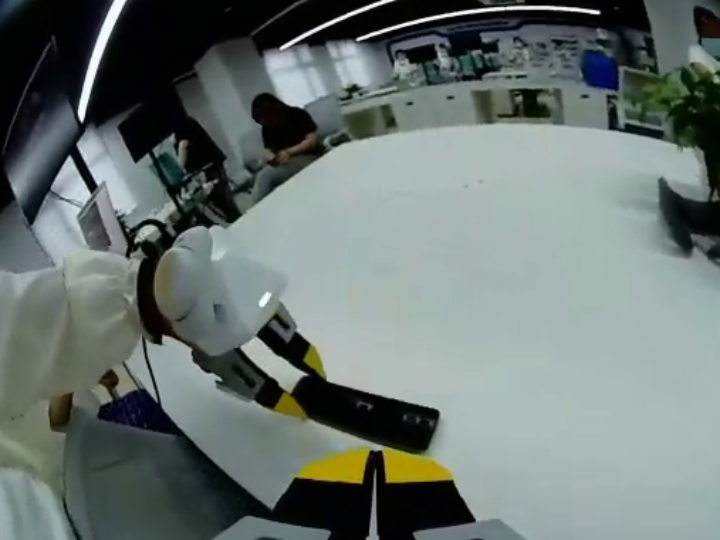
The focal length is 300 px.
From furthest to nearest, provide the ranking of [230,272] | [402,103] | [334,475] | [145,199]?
1. [145,199]
2. [402,103]
3. [230,272]
4. [334,475]

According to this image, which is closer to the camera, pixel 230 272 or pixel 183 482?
pixel 230 272

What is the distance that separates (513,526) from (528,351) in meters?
0.162

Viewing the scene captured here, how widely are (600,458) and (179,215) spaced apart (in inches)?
89.72

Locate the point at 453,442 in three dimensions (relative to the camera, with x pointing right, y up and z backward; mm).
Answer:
(76, -138, -205)

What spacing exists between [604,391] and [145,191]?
390.7cm

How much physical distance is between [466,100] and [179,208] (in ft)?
7.447

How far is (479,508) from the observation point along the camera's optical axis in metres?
0.154

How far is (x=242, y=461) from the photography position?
0.246 m

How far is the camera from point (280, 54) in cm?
348.0

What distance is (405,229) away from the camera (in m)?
0.489

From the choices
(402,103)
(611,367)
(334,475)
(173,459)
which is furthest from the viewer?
(402,103)

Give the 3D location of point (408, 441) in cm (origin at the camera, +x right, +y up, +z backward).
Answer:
(3.8, -13.7, -21.1)

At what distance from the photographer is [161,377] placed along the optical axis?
402 mm

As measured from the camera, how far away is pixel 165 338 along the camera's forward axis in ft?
1.607

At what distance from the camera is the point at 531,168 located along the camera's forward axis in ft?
1.781

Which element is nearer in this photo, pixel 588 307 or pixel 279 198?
pixel 588 307

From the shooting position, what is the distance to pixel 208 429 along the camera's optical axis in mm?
291

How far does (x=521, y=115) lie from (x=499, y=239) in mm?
3195

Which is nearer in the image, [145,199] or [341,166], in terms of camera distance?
[341,166]

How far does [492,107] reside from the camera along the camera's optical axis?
252.3cm

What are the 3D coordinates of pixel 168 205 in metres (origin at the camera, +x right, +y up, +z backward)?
(-1.662, 0.607, -2.196)

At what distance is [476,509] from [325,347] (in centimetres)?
23.8
